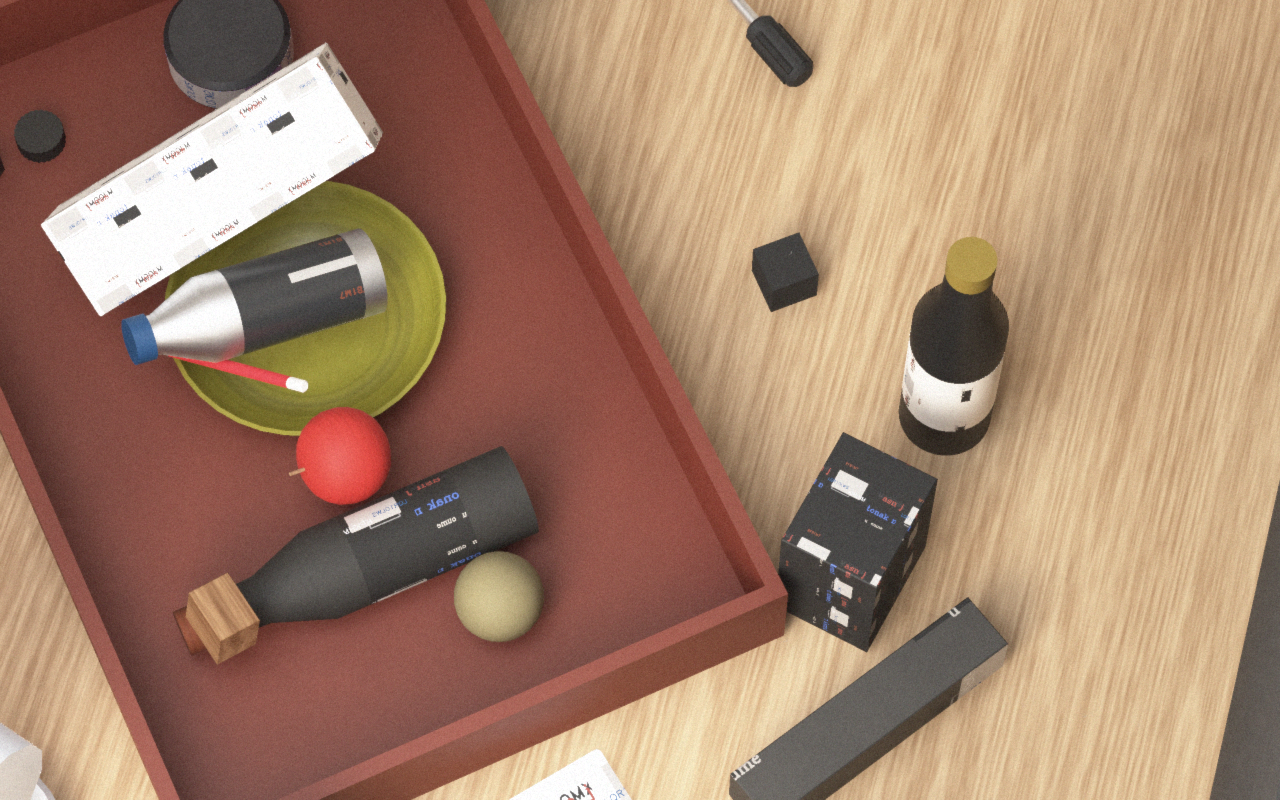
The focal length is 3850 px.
**dist the screwdriver at x=775, y=46 to the box at x=875, y=711?**
Straight-line distance, the screwdriver at x=775, y=46 to the box at x=875, y=711: 0.48 metres.

**How far does the box at x=875, y=711 lie from the point of view of this shot?**
Seen from the camera, the box at x=875, y=711 lies at a depth of 2.37 metres.

**Compute the depth of the screwdriver at x=775, y=46 in camera coordinates.**
Relative to the camera, the screwdriver at x=775, y=46 sits at a depth of 2.58 metres.

**Say the depth of the cube at x=785, y=272.**
The depth at the cube at x=785, y=272 is 2.50 metres.

**Camera-to-bottle at x=955, y=354 range?**
The z-distance from the camera to the bottle at x=955, y=354 is 2.35 metres.

